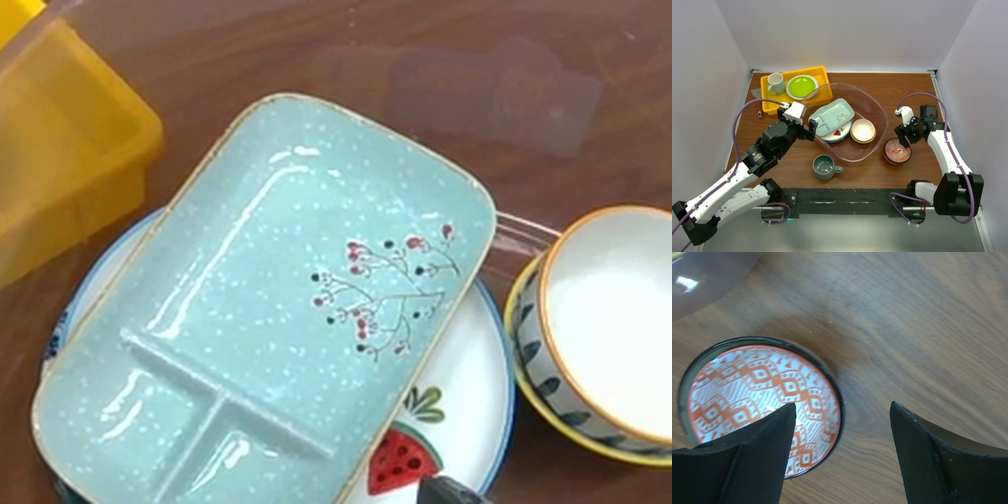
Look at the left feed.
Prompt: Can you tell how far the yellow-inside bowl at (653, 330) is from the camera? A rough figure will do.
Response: around 40 cm

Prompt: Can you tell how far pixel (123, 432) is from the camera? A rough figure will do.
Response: around 35 cm

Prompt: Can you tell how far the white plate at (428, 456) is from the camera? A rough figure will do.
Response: around 38 cm

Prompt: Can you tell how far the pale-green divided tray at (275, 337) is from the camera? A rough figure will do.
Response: around 38 cm

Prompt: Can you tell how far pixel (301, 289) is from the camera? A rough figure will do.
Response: around 40 cm

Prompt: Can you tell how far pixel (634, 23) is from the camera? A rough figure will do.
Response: around 42 cm

